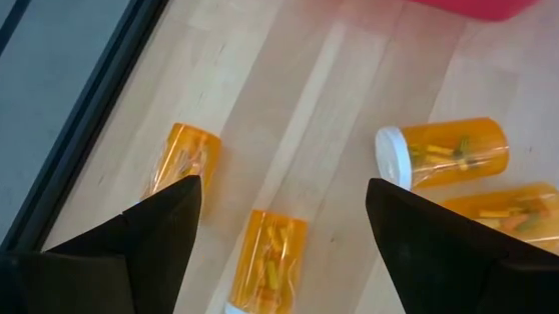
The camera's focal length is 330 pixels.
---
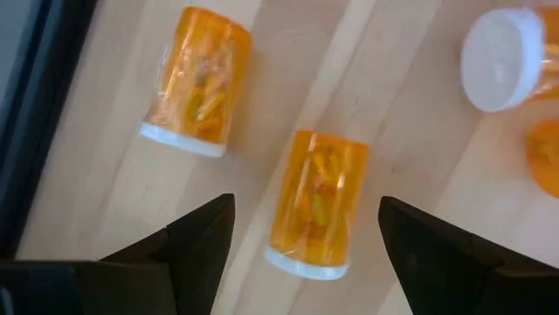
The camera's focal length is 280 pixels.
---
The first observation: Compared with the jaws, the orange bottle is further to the right in the image.
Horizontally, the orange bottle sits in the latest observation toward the left.
